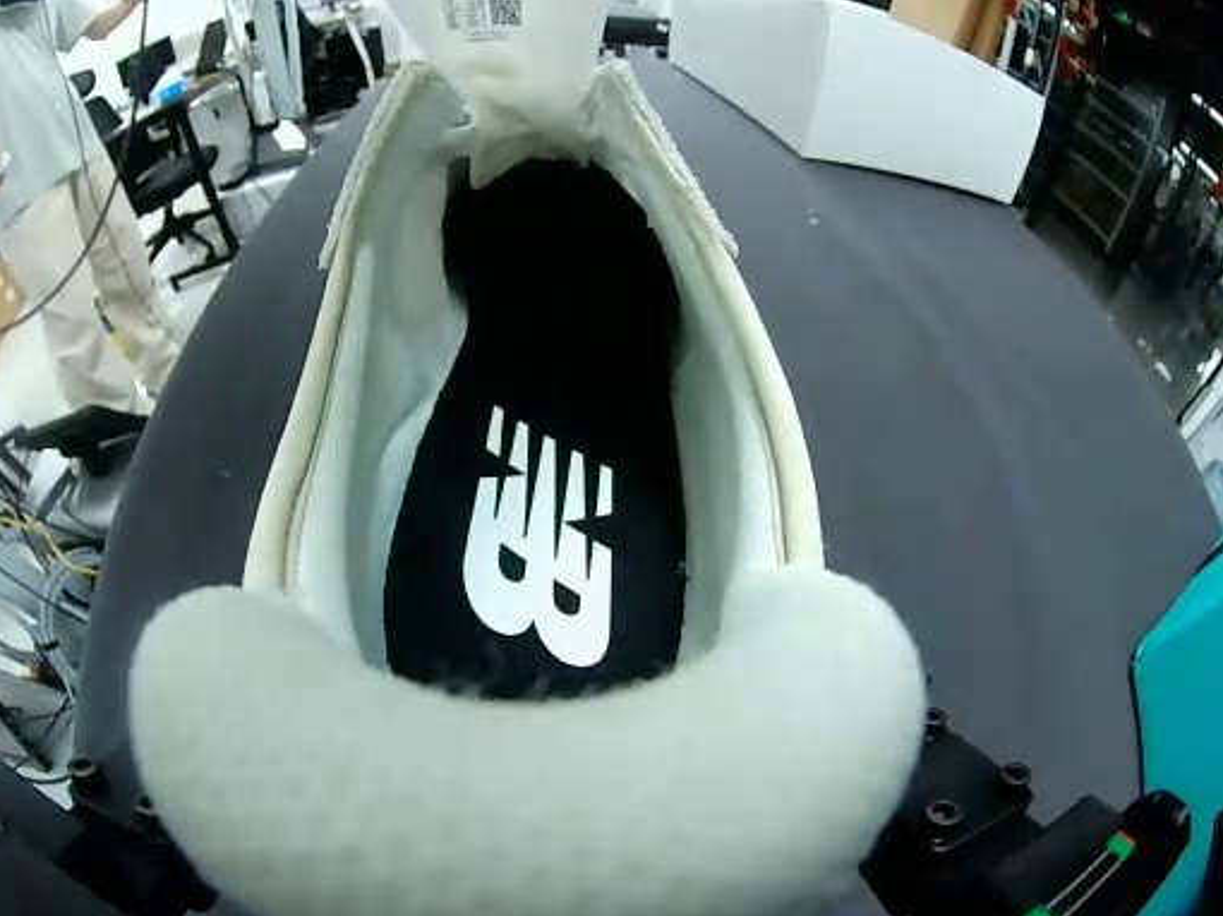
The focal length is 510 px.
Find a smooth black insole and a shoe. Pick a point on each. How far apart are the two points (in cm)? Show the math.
Smooth black insole: pixel (538, 543), depth ≈ 10.0 cm
Shoe: pixel (507, 463), depth ≈ 11.1 cm
Gap across the image ≈ 1.7 cm
Depth gap = 11.1 − 10.0 = 1.1 cm
Distance = √(gap across the image² + depth gap²) = √(1.7² + 1.1²) = 2.0 cm
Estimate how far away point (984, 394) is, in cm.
17.4
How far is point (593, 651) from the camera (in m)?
0.086
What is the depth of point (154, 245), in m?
1.589
